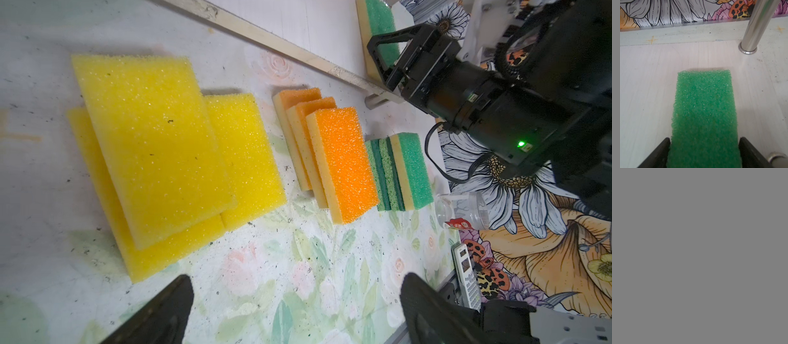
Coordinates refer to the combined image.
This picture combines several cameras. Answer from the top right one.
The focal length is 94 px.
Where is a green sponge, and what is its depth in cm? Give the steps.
Pixel: (704, 108)
Edge pixels: (672, 118), (736, 118)
Size in the image = 736 - 672 = 64 px
Real size ~ 6.5 cm
Distance = focal length * real size / size in the image = 94 * 6.5 / 64 = 9.5 cm
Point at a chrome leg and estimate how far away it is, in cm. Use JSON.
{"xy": [754, 29], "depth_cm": 12.8}
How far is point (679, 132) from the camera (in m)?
0.090
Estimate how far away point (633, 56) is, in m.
0.167
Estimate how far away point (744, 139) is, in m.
0.087
